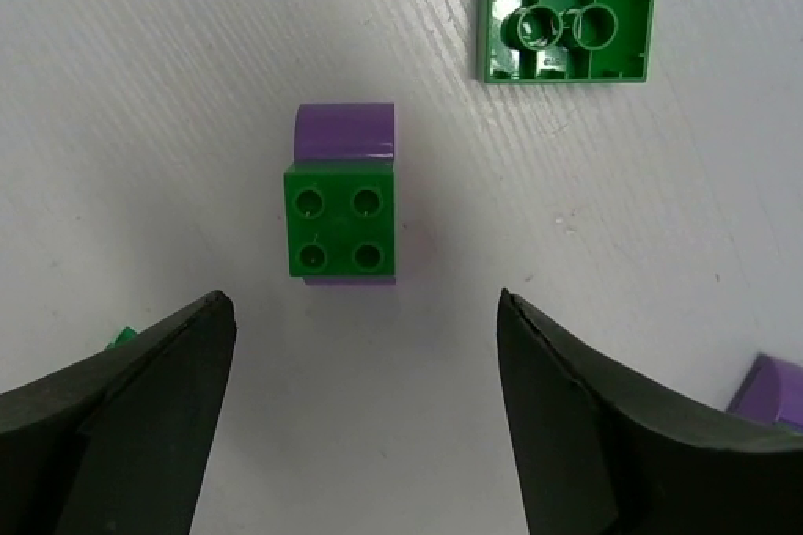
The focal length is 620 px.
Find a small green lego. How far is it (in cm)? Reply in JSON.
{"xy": [555, 24], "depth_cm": 17.8}
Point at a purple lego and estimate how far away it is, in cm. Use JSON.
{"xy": [783, 392], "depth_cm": 21.5}
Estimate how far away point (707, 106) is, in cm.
20.4
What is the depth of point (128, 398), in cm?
9.1
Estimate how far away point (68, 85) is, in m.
0.205
